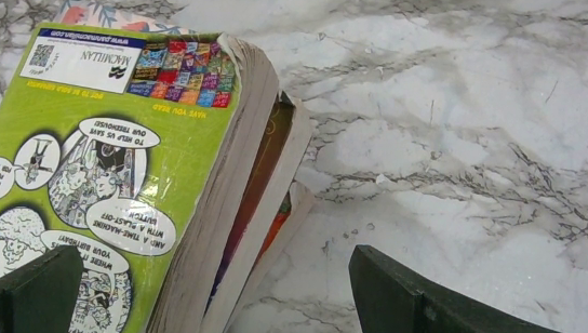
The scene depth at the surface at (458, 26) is 394 millimetres.
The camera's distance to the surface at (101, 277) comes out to 170 millimetres.
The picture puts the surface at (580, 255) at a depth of 332 millimetres.
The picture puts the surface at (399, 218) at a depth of 353 millimetres.
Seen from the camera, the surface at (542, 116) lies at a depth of 364 millimetres.
